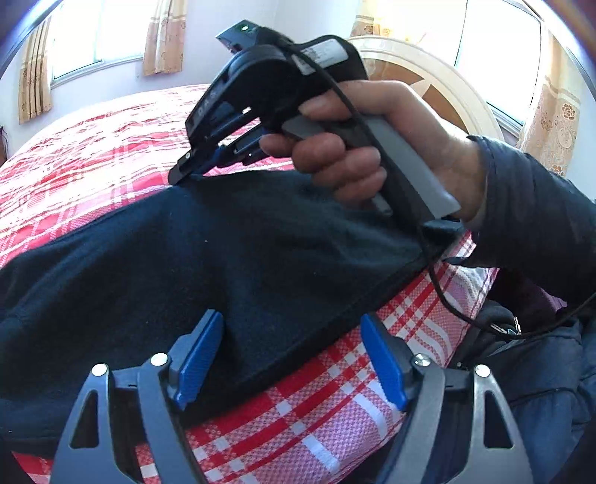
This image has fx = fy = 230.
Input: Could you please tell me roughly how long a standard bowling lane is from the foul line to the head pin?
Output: It is about 18 metres, or 60 feet, long.
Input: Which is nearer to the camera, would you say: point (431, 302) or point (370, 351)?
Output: Point (370, 351)
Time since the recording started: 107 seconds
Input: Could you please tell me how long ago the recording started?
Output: The recording started 107 seconds ago.
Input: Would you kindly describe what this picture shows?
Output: A person's hand holds a grey and black handheld device with a cable over dark fabric lying on a checkered bedspread, with gripper jaws in the foreground and curtained windows behind.
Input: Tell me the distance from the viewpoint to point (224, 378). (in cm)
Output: 9.2 cm
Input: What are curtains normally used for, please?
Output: Curtains are normally used to cover windows for privacy and to block out light.
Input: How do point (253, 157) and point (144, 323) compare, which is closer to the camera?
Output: Point (144, 323)
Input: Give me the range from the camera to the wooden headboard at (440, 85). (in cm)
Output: 75.8 cm
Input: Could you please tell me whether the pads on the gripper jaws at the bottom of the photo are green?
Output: No, they're blue.
